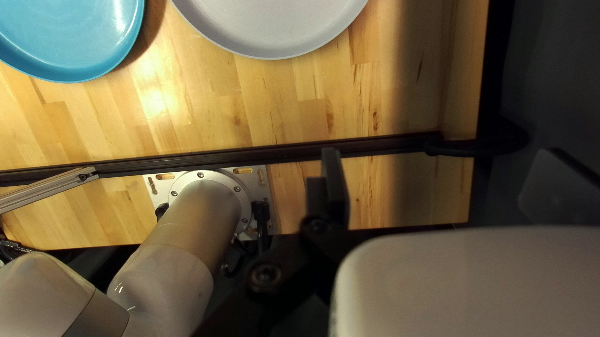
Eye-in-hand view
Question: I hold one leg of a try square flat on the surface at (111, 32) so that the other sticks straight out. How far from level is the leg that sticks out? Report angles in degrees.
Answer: 87°.

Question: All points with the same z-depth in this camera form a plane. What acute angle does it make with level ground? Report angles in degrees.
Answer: 27°.

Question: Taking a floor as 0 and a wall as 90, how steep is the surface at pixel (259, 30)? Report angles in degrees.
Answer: 2°.

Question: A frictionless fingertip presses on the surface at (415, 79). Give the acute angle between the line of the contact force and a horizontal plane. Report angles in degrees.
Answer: 90°.

